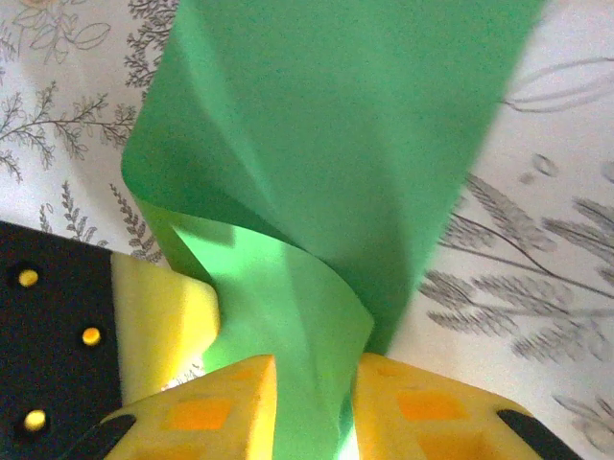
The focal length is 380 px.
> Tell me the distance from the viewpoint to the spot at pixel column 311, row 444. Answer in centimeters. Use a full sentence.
Measured from the camera, the spot at pixel column 311, row 444 is 10.1 cm away.
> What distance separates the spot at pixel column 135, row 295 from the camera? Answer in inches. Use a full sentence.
The camera is separated from the spot at pixel column 135, row 295 by 3.3 in.
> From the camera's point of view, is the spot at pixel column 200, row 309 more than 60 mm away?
Yes
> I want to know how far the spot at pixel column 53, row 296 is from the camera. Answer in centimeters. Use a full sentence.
The camera is separated from the spot at pixel column 53, row 296 by 7.4 cm.
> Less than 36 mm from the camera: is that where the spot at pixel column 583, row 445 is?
No
